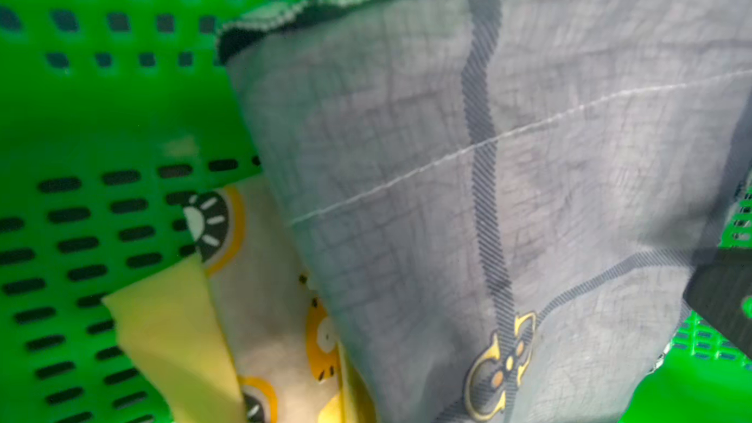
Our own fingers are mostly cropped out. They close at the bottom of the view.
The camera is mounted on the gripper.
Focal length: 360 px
1. Tell me the gap between the fingertips and the pillowcase at <538, 165>. [cm] Roughly is fine. Return JSON.
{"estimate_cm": 7}
